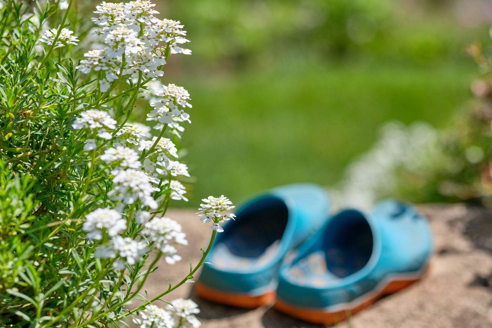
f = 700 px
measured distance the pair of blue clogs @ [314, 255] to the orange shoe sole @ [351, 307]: 0.105 m.
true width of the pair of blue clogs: 0.178 m.
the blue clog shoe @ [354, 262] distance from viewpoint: 0.908 m.
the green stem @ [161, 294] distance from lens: 0.583 m.
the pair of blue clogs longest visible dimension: 0.293 m.
